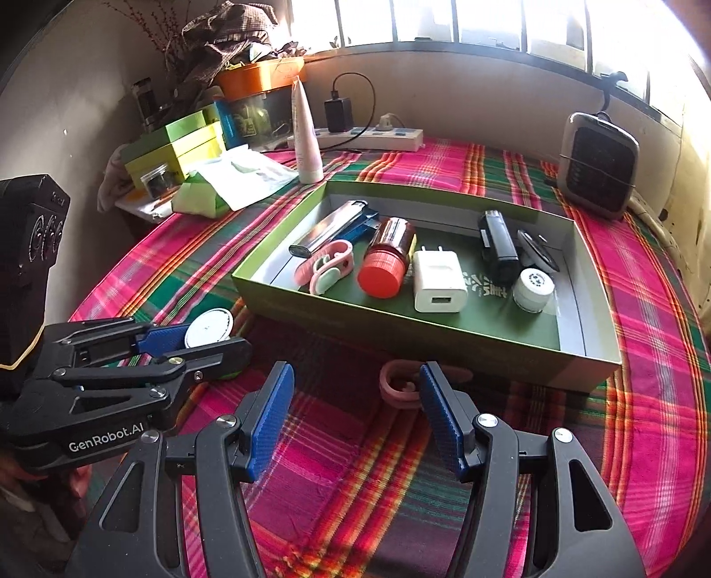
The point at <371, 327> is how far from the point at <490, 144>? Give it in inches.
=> 20.7 in
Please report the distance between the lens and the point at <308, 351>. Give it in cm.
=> 16.4 cm
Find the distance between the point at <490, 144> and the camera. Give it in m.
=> 0.446 m
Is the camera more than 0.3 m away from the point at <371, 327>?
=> no
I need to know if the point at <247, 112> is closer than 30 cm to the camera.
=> no
